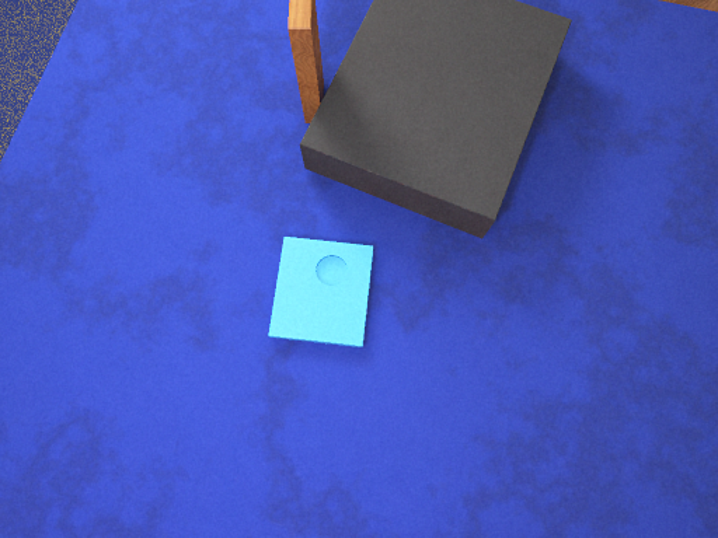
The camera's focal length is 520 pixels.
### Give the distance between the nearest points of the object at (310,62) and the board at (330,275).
About 12.6 centimeters

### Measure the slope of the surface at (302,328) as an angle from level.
About 0°

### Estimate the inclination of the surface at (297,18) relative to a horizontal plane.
About 0°

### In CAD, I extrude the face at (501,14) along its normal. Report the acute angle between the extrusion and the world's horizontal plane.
About 90°

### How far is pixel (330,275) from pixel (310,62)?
About 18.6 centimeters

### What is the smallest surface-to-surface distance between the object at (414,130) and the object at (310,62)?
About 0.5 centimeters

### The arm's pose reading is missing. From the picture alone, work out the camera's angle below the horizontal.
About 74°

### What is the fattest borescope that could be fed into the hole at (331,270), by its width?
About 2.9 centimeters

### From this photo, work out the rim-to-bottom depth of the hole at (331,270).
About 0.4 centimeters

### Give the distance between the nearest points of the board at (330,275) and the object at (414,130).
About 5.0 centimeters

